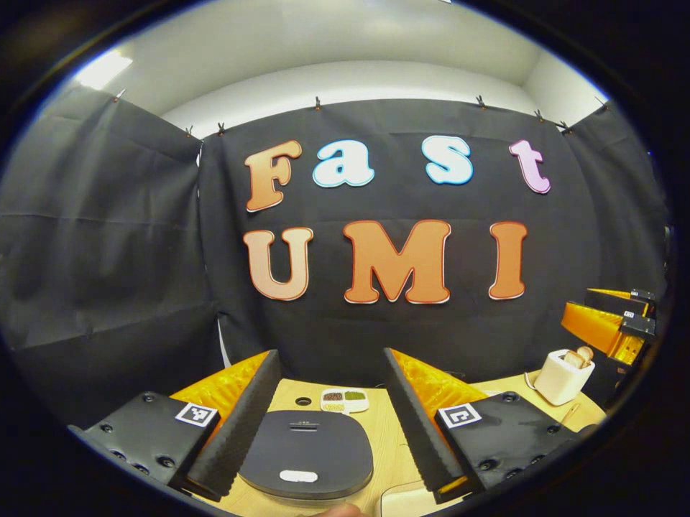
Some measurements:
camera range to point x=329, y=342	83.9 centimeters
the divided dish at x=344, y=400 z distance from camera	64.4 centimeters
point x=233, y=143 depth	100.2 centimeters
point x=232, y=238 range from camera	101.1 centimeters
closest between point x=460, y=314 and point x=328, y=146	Point x=460, y=314
true distance the divided dish at x=344, y=400 to point x=329, y=342	27.2 centimeters
distance between point x=292, y=403 and point x=460, y=314	69.3 centimeters
